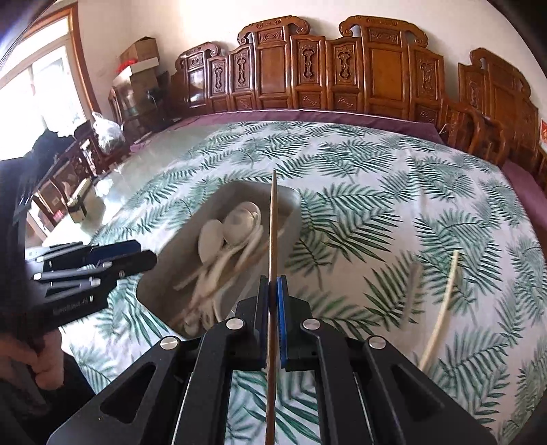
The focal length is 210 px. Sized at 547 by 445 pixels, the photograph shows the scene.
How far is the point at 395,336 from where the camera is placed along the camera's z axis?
161mm

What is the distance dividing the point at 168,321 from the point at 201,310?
49mm

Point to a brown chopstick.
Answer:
(274, 223)

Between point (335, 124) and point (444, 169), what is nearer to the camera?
point (444, 169)

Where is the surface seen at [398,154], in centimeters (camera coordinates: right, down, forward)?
(28.7, -17.5, 39.3)

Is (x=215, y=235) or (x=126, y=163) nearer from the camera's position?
(x=215, y=235)

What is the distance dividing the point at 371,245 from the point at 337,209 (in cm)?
7.7

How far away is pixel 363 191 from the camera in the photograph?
0.316m

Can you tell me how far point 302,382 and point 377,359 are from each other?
0.129 metres

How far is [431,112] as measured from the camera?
0.750 m

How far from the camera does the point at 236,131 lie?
613 mm

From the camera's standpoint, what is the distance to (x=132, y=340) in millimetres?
191

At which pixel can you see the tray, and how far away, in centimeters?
(164, 267), 21.9 centimeters

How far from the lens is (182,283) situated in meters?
0.234

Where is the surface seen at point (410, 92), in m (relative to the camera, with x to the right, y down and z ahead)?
(0.738, -0.740, 0.759)

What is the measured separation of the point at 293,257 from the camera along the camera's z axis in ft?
0.819

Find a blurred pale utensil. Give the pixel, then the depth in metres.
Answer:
[410, 294], 0.187 metres

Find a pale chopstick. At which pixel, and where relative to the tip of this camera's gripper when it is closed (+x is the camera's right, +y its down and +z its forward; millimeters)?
(444,301), offset (194, 43, 39)

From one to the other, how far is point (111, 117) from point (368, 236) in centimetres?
221.6

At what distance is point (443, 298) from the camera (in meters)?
0.171

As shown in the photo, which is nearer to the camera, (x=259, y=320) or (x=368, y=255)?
(x=259, y=320)
